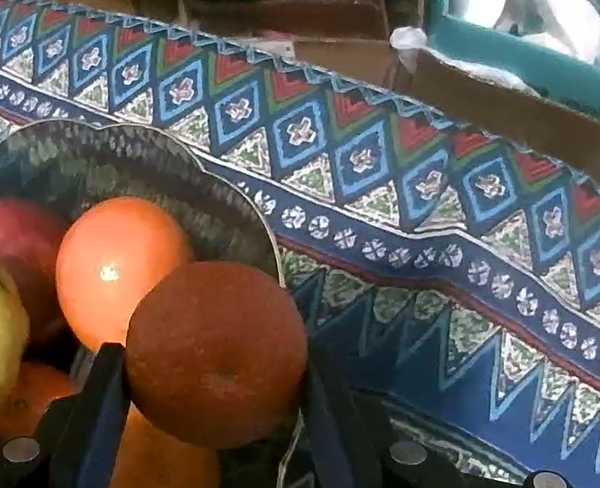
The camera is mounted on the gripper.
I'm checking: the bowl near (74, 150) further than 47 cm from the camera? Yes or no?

no

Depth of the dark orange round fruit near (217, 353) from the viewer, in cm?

9.9 cm

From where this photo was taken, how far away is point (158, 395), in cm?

10.0 cm

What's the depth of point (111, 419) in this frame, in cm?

9.2 cm

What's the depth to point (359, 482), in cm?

7.5 cm

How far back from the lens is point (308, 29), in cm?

61.8 cm

